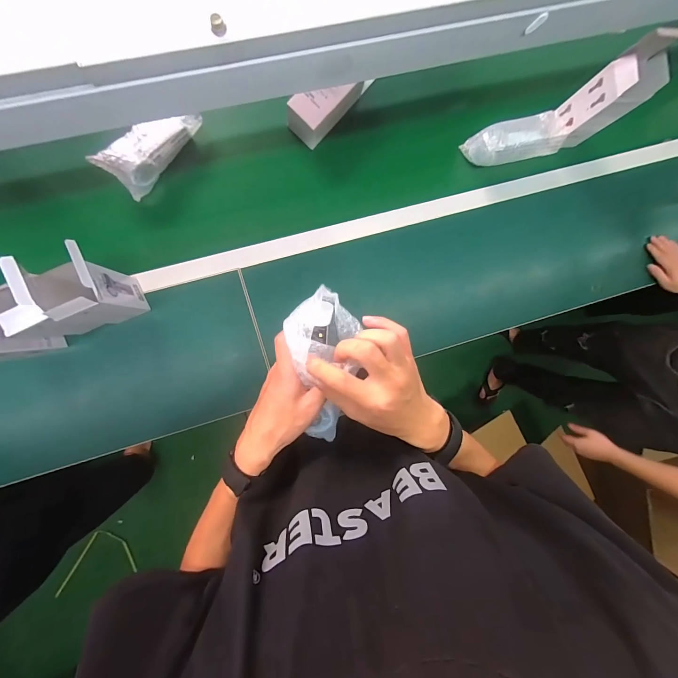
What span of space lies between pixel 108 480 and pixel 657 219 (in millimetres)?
1992

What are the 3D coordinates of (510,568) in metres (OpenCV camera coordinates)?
(0.117, 0.157, 0.213)

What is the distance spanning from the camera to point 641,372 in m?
0.840

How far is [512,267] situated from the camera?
0.732 m

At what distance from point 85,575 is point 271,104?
192.0cm

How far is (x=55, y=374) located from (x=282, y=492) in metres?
0.617

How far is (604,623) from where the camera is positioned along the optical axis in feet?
0.642

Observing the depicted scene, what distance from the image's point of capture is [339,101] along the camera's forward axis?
0.616 metres

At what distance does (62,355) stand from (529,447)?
851mm

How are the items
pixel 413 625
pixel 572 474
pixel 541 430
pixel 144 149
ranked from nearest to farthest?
pixel 413 625
pixel 144 149
pixel 572 474
pixel 541 430

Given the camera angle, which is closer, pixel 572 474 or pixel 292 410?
pixel 292 410

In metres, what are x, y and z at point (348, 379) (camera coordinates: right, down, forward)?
(0.008, 0.036, 0.274)

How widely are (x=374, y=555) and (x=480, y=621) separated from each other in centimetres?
7.8

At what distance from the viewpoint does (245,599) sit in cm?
22.0

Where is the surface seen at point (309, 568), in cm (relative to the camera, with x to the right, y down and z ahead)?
(-2.2, 17.3, 23.4)

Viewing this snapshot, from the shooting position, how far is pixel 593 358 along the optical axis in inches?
39.46

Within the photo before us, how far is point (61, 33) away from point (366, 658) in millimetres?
456

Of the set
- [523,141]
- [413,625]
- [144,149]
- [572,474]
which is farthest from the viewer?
[572,474]

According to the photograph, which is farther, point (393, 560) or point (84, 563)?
point (84, 563)

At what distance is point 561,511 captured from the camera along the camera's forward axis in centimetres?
26.0

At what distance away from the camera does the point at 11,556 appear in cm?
64.2

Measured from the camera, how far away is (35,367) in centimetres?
61.8

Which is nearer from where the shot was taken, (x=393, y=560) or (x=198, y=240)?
(x=393, y=560)
